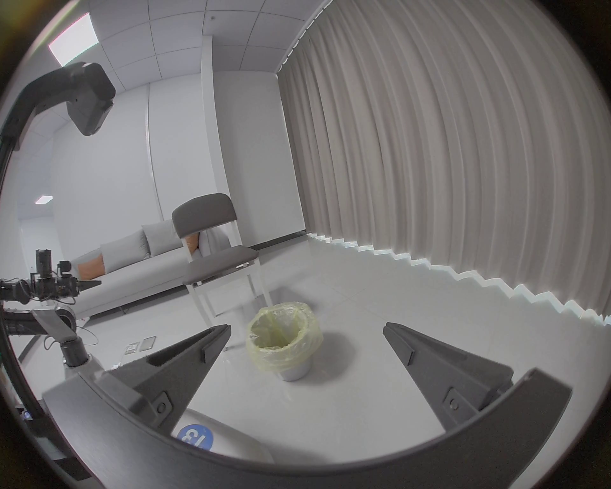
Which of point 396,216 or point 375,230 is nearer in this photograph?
point 396,216

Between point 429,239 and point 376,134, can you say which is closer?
point 429,239

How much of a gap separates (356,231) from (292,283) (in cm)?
89.5

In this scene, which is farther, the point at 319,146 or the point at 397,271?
the point at 319,146

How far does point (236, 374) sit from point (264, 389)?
16.4 centimetres

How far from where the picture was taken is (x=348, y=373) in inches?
21.02

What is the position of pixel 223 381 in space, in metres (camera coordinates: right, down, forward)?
(-0.360, 0.603, 0.550)

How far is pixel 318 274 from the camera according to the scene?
1.400 m

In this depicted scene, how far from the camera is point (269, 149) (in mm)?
2257

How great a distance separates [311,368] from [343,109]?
6.619ft

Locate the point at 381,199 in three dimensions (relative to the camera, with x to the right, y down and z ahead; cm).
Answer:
(68.2, -40.7, 137.1)

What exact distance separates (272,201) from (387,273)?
6.190 feet

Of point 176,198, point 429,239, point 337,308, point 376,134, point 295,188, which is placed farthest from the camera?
point 295,188

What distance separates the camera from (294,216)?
2.624 meters

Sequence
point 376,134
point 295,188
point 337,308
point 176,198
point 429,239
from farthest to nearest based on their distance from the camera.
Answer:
point 295,188 → point 176,198 → point 376,134 → point 429,239 → point 337,308

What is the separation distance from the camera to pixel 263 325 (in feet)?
2.006

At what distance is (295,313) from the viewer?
62.7cm

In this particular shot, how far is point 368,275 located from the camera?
1205 mm

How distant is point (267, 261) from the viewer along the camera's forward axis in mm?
1919

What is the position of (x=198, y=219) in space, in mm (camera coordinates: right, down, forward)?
(-649, -152, 889)

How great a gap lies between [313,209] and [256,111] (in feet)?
5.873

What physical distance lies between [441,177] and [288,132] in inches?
89.86

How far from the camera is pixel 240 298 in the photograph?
123.0cm
